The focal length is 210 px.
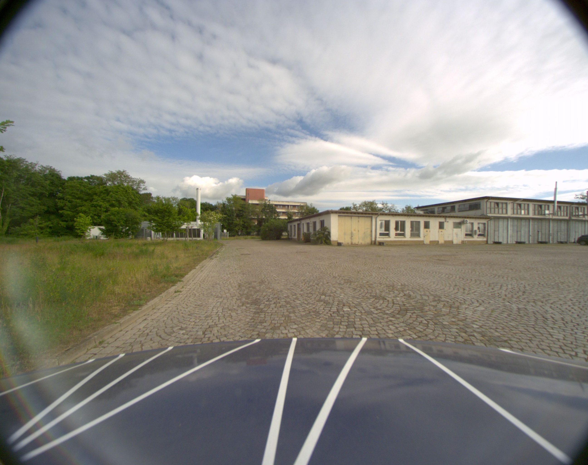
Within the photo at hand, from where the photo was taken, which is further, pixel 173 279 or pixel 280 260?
pixel 280 260

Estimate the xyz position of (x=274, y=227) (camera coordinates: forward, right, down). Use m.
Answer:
(42.29, -4.23, -1.51)

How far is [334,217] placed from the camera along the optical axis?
2519cm

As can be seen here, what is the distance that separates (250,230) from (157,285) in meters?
63.2

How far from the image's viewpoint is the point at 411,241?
28.1 m

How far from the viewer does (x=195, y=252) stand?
14343 mm

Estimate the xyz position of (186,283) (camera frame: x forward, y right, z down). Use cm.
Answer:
(699, -367, 165)

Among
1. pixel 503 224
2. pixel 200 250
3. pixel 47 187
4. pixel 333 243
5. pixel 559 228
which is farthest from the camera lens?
pixel 47 187

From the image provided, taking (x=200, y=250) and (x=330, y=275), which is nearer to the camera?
(x=330, y=275)

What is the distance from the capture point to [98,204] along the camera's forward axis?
4334cm

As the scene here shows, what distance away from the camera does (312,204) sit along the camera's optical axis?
76.9 metres

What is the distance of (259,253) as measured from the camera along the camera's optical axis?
16.5 metres

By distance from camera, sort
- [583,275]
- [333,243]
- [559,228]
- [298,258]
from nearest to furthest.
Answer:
[583,275], [298,258], [333,243], [559,228]

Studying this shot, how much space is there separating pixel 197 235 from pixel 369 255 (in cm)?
3001

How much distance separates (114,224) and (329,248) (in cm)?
3112

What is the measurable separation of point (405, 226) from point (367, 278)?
954 inches

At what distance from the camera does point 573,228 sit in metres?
37.9

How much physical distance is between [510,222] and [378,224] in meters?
25.4

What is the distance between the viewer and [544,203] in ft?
117

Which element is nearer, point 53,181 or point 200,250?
point 200,250

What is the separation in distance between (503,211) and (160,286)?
152 ft

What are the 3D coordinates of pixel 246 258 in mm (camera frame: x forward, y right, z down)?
(13373, -3168, 1546)

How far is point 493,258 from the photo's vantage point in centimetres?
1322
